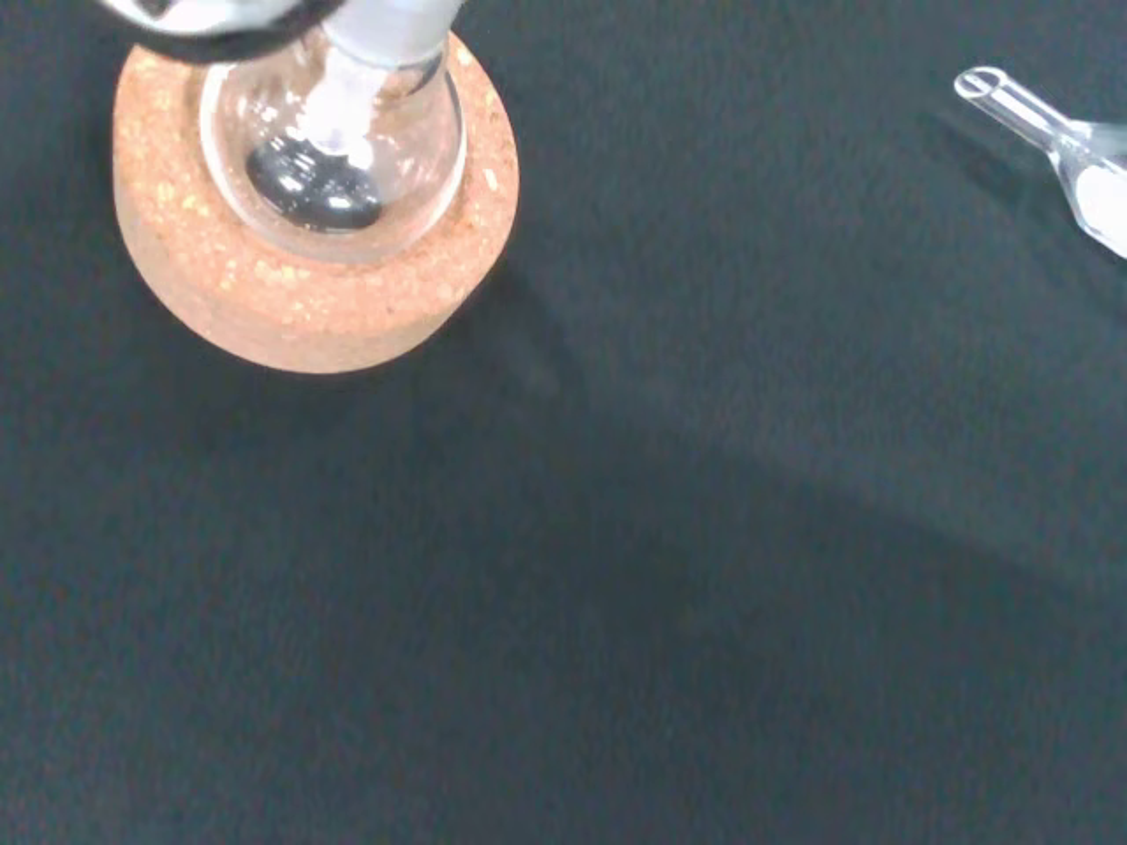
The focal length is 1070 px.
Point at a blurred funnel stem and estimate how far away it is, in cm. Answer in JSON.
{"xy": [379, 27], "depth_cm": 16.3}
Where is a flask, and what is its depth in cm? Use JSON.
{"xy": [333, 150], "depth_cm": 19.6}
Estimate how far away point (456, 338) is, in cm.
24.5
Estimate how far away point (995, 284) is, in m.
0.31
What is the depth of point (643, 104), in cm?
28.0
